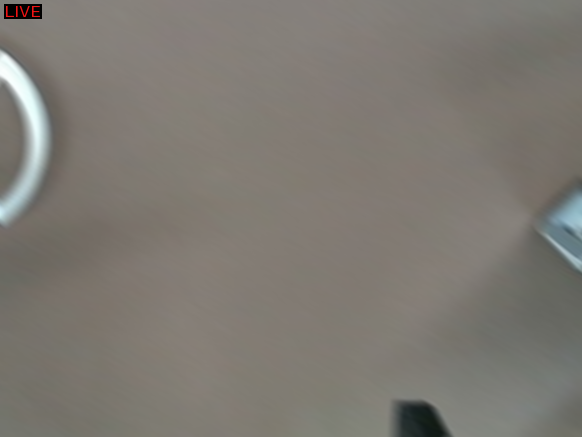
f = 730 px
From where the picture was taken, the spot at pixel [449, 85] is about 0.57m away.
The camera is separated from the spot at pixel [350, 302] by 0.63m.
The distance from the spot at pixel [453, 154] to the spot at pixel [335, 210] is 0.10m.
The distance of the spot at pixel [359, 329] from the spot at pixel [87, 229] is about 0.25m.
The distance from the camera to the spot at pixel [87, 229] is 0.56m.
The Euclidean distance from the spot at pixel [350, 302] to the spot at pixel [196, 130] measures 0.20m.
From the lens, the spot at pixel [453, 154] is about 0.59m away.
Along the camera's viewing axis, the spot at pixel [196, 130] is 0.55m out.
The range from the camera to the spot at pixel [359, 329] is 0.64m.
